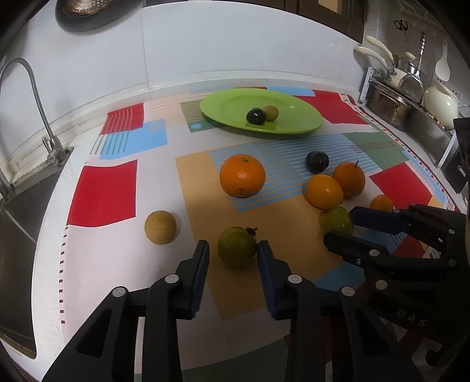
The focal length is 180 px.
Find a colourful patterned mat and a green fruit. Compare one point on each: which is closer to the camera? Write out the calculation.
Colourful patterned mat: pixel (106, 191), depth: about 16.5 cm
Green fruit: pixel (236, 246), depth: about 11.1 cm
Depths: 11.1 < 16.5
Closer: green fruit
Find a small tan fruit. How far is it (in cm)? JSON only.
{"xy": [270, 112], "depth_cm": 25.5}
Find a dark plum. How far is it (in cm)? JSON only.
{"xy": [255, 116], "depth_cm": 23.9}
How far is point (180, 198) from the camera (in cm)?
16.6
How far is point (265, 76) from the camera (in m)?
0.37
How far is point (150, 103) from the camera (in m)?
0.31
